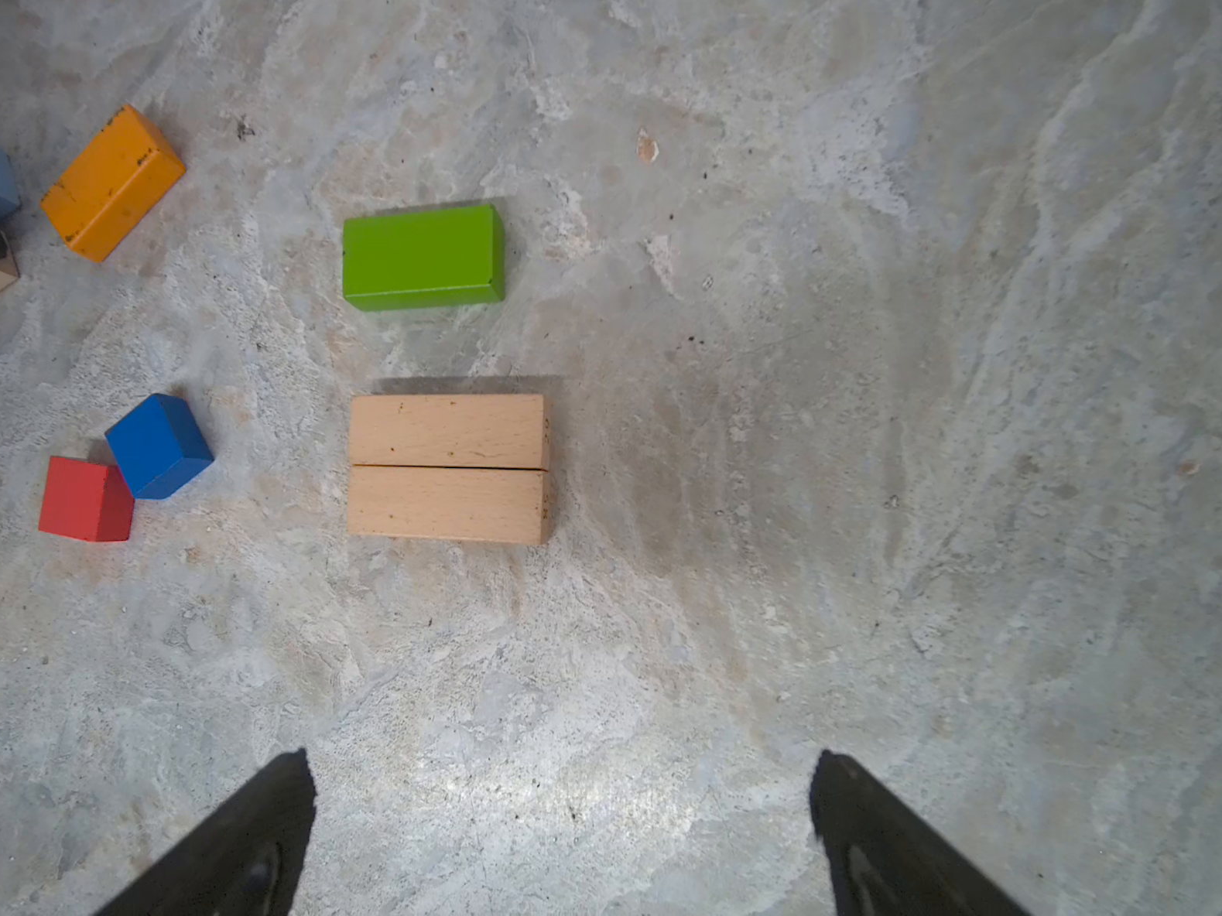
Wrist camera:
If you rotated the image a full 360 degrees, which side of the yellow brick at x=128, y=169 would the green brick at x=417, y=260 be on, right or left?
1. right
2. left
1.
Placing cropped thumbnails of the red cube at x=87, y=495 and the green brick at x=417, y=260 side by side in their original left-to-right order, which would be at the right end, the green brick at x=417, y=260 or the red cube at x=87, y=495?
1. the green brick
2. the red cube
1.
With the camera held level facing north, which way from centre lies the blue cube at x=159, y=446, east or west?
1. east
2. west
2.
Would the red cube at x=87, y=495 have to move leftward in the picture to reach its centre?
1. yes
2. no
2.
